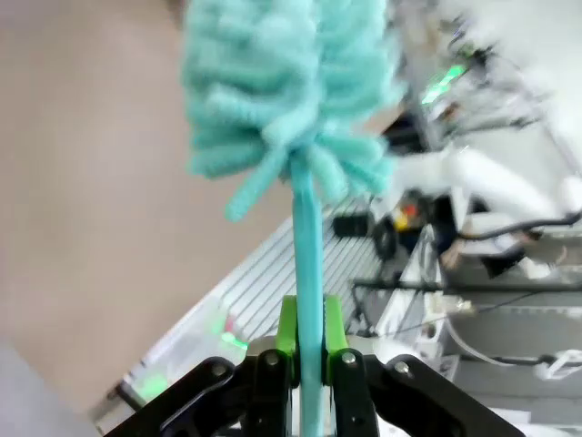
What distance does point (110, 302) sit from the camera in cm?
32.9

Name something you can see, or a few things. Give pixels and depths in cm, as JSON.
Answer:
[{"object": "fluffy teal duster", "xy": [291, 82], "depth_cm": 8.6}]

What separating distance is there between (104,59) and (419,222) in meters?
1.237

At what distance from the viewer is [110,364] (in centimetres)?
31.9

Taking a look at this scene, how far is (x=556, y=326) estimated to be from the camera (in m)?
2.401

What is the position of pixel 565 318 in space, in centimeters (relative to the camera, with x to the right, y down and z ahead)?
(274.9, 95.0, 239.2)

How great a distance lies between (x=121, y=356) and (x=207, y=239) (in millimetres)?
193

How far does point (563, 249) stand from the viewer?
120.31 inches

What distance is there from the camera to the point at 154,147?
381 mm

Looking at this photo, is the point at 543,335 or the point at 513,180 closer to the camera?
the point at 513,180

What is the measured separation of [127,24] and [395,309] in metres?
1.051

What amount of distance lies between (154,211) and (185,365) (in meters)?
0.291

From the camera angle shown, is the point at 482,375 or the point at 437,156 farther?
the point at 482,375

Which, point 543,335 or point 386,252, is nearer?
point 386,252

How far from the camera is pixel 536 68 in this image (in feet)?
8.312

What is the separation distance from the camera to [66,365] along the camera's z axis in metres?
0.278

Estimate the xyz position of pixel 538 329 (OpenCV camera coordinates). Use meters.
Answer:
(2.454, 1.047, 2.501)

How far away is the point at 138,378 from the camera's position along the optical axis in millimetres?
475
